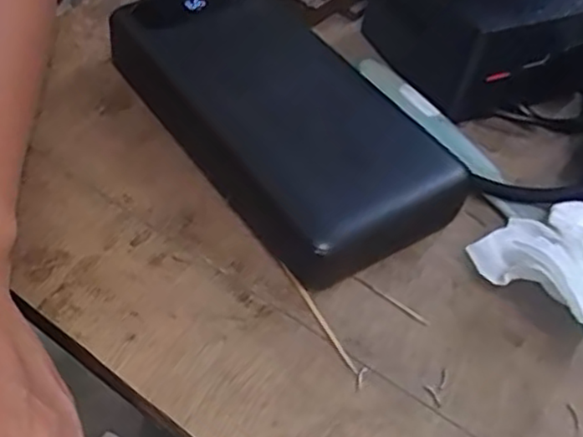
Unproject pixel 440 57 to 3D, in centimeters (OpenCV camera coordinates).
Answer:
(5.9, -6.6, 29.5)

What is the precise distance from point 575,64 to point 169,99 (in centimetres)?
16.5

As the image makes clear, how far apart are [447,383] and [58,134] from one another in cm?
18.2

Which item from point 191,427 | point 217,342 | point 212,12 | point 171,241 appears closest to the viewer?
point 191,427

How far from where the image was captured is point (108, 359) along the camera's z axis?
0.209 meters

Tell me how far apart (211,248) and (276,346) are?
1.80 inches

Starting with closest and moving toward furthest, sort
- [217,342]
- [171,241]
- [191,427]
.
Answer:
[191,427] → [217,342] → [171,241]

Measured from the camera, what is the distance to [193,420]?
20.1 centimetres

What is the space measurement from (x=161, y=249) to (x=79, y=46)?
12.7cm

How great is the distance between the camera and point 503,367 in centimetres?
22.9

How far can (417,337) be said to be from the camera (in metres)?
0.231

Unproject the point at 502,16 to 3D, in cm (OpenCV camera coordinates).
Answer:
(7.6, -7.4, 27.2)

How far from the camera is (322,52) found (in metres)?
0.291

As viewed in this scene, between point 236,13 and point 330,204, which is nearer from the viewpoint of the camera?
point 330,204

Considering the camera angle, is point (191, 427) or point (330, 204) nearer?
point (191, 427)

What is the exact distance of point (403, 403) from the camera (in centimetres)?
21.4

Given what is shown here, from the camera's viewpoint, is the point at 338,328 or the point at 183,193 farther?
the point at 183,193

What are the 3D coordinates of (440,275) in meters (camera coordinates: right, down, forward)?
(0.052, 0.021, 0.251)

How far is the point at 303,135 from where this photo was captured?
0.831ft

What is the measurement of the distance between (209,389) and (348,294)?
0.203 ft

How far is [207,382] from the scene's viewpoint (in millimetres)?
209

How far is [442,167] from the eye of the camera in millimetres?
249

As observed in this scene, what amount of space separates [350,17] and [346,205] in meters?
0.144
